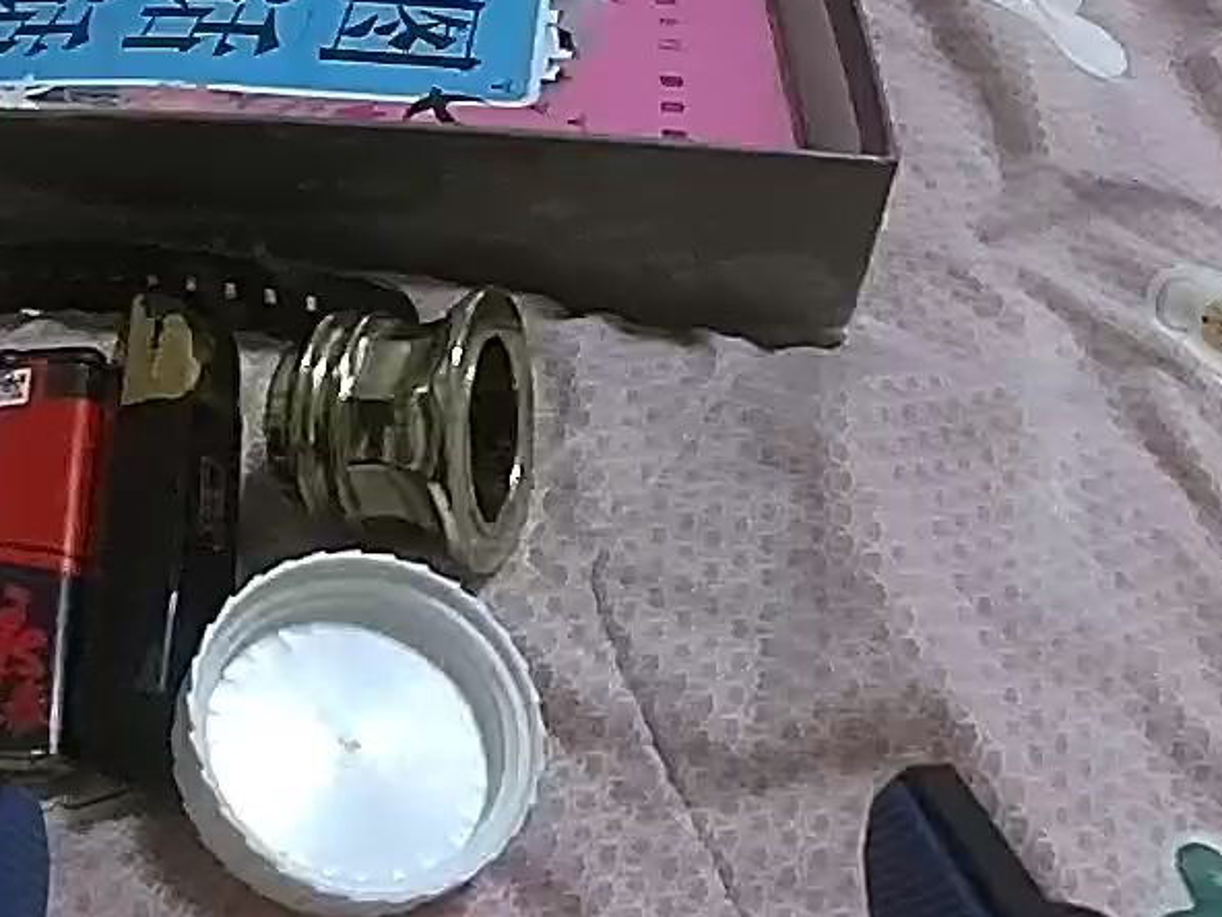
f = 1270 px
- To make the lighter bump the cap at pixel (360, 730) by a sideways shove, should the shove go leftward or rightward, as the camera sees it?
= rightward
- If the lighter were shoved straight toward the cap at pixel (360, 730), which way would it slide in the camera's view, right or left?
= right
- If y increases upward from the bottom of the image, is the y of the lighter minus the y of the cap at pixel (360, 730) negative or positive?
= positive
